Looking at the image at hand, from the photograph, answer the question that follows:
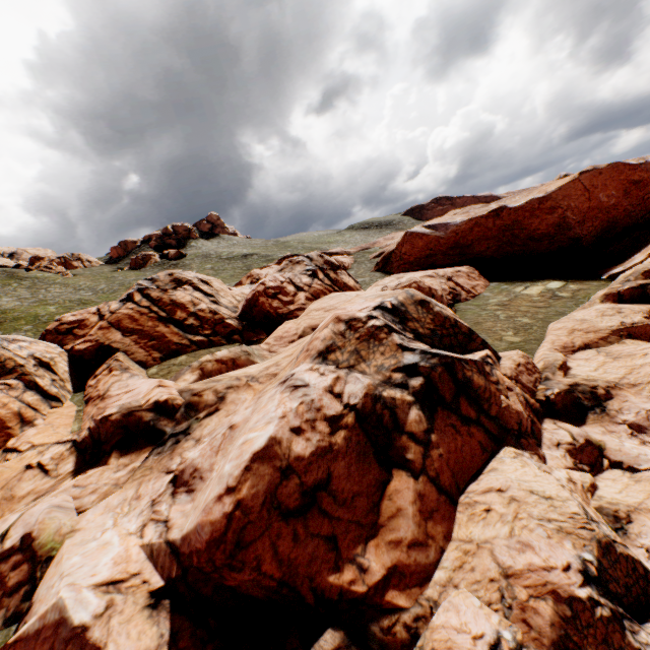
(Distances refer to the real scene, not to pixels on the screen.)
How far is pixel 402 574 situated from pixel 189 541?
18.7 ft

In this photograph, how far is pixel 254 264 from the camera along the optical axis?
6381 cm

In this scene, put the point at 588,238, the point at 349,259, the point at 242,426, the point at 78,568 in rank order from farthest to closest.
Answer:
the point at 349,259 > the point at 588,238 > the point at 242,426 > the point at 78,568

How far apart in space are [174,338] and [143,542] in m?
21.1

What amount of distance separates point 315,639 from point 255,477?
3723 mm

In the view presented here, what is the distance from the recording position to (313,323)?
27.2 meters

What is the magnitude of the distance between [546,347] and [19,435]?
31172 millimetres

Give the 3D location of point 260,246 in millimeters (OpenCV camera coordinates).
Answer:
(-15788, -19269, 79562)

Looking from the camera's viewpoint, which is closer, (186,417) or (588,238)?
(186,417)

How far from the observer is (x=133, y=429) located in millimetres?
16469

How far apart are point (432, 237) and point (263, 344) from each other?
27399 mm

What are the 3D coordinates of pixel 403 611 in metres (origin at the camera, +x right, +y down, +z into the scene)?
(1.85, 6.75, 7.64)

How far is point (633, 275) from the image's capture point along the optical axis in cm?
2244

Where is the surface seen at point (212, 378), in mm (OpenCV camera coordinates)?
(-7154, 3399, 20719)

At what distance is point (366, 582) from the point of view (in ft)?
26.2

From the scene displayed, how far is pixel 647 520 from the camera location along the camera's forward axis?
380 inches

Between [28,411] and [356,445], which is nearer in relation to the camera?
[356,445]

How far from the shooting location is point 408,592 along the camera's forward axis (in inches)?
309

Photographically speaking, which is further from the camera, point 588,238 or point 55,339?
point 588,238

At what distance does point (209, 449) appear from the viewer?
1304cm

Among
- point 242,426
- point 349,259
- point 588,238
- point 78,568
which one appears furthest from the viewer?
point 349,259

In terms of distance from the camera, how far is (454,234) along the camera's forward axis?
41.0 metres

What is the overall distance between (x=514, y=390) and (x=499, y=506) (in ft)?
20.7
